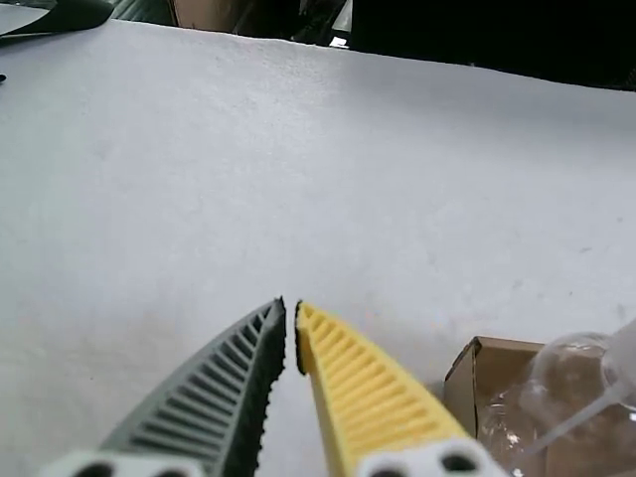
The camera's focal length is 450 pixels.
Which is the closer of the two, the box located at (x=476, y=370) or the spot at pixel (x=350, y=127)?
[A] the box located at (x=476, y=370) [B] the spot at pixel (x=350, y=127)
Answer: A
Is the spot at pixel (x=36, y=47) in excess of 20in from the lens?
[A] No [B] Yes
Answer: A
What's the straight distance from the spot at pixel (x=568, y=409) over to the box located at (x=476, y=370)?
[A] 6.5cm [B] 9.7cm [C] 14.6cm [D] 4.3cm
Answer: D
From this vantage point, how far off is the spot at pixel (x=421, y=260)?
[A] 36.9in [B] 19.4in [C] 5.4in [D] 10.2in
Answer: D
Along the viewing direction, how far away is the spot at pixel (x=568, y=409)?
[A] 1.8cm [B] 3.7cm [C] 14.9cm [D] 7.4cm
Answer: C
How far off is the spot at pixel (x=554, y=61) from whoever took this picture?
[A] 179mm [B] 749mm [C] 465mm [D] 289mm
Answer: C
